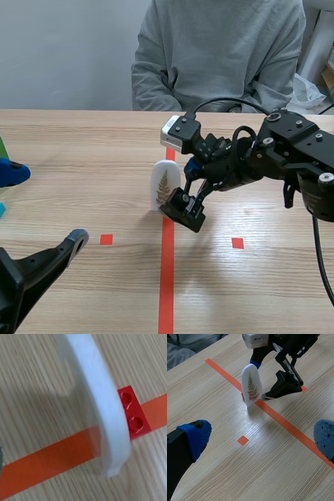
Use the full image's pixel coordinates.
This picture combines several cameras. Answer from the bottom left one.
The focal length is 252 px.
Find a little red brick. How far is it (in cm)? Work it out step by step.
Pixel: (132, 412)
Opposite edges: (122, 388), (141, 435)
Span in pixels = sqrt((141 - 122)^2 + (435 - 388)^2) = 51 px
Physical span: about 3.5 cm
Distance = focal length * physical span / span in pixels = 252 * 3.5 / 51 = 17.3 cm
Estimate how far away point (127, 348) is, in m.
0.180
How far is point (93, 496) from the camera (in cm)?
17.0
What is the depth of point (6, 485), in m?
0.167
